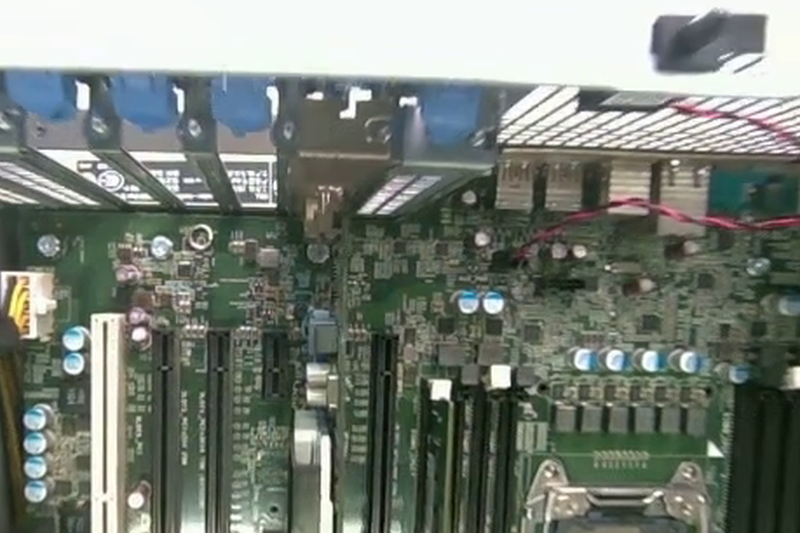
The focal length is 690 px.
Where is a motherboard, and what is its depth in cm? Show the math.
Location: (481, 385)
Edges: (26, 494), (732, 428)
Span in pixels = √((732 - 26)² + (494 - 428)²) = 709 px
Real span ≈ 27.3 cm
Distance = focal length × real span / span in pixels = 690 × 27.3 / 709 = 26.6 cm
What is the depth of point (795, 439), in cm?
26.6
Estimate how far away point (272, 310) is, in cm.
25.9
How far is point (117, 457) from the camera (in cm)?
24.8
